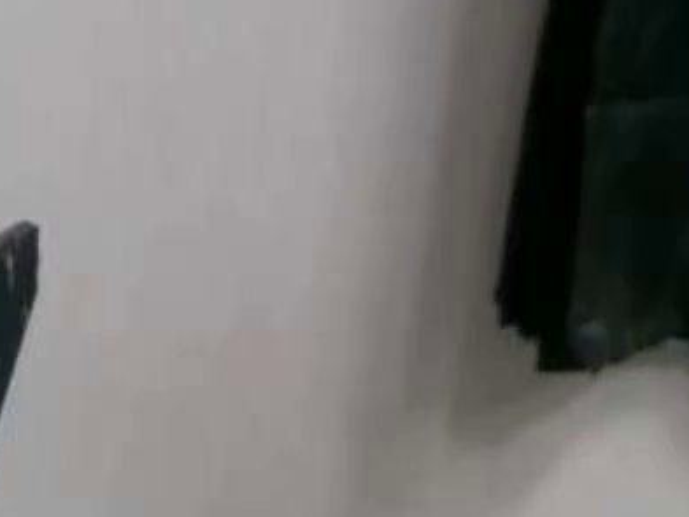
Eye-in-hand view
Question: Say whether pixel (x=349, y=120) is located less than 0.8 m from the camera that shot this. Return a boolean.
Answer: true

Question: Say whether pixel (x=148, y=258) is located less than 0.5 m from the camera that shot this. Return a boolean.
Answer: true

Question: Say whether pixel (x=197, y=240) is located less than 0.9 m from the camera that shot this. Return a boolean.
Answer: true

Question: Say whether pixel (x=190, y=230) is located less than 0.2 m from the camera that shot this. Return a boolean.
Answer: false

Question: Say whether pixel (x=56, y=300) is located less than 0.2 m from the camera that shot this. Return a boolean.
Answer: false

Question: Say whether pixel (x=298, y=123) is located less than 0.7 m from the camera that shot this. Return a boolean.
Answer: true

